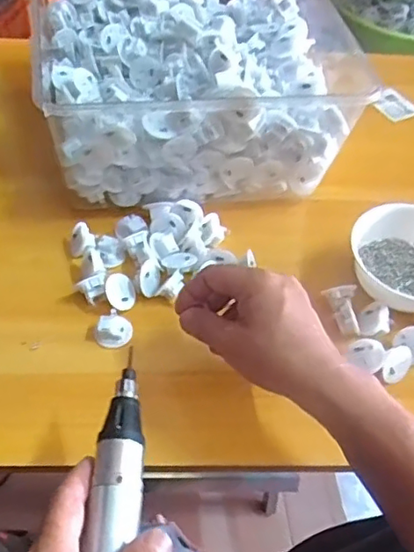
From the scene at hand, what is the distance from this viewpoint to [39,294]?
524 mm

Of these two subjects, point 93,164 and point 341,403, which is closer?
point 341,403

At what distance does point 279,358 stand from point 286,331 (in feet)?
0.06

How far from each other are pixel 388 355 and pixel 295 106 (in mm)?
238

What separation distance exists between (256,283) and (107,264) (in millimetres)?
184

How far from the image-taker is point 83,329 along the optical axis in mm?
503

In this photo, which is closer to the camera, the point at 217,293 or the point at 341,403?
the point at 341,403

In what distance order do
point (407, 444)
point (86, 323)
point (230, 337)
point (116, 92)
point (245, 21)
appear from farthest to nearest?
point (245, 21) → point (116, 92) → point (86, 323) → point (230, 337) → point (407, 444)

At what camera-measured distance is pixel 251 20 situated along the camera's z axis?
0.66 meters

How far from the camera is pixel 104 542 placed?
325mm

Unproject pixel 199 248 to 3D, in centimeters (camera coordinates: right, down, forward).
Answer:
(-0.8, -2.6, 55.5)

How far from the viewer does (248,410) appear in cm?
47.9

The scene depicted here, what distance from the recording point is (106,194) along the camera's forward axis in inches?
22.50

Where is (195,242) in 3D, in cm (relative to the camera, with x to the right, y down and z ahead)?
(-1.1, -3.2, 55.6)

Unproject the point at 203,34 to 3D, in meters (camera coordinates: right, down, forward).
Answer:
(-0.004, -0.233, 0.584)

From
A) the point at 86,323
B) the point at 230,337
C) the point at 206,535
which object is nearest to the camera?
the point at 230,337

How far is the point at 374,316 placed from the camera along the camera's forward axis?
53.0cm

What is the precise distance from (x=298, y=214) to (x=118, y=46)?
25.5 cm

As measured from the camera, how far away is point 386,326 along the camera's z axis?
0.53 metres

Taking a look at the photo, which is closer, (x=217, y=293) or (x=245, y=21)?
(x=217, y=293)

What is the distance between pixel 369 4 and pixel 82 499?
99.4cm

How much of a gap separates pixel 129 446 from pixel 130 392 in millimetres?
38

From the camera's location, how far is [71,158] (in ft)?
1.72
